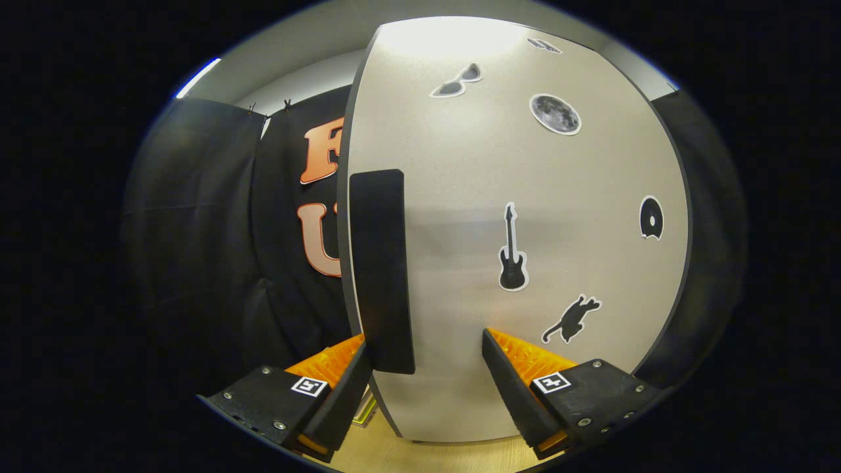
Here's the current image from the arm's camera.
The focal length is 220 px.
the dark vertical handle - width = 28 millimetres
farther target (the dark vertical handle, the guitar near (512, 258)) = the guitar
